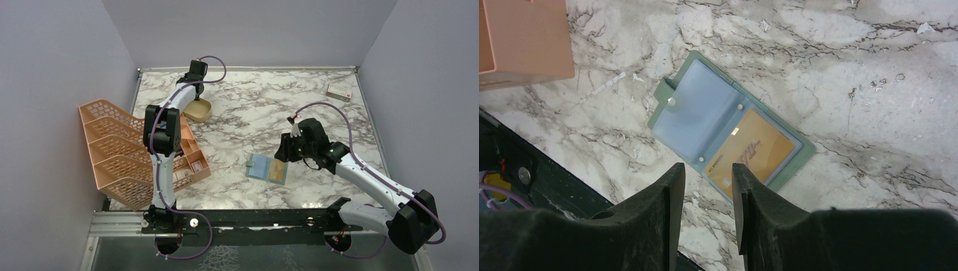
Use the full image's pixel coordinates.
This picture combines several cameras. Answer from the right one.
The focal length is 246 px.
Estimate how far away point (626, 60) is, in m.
0.293
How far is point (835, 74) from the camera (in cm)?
21.0
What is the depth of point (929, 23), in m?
0.181
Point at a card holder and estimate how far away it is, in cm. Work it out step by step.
Pixel: (690, 115)
Edge pixels: (663, 79), (784, 184)
Size in pixels = sqrt((784 - 663)^2 + (184 - 79)^2) = 160 px
Physical size ≈ 16.7 cm
Distance from the camera = focal length * physical size / size in pixels = 246 * 16.7 / 160 = 25.7 cm
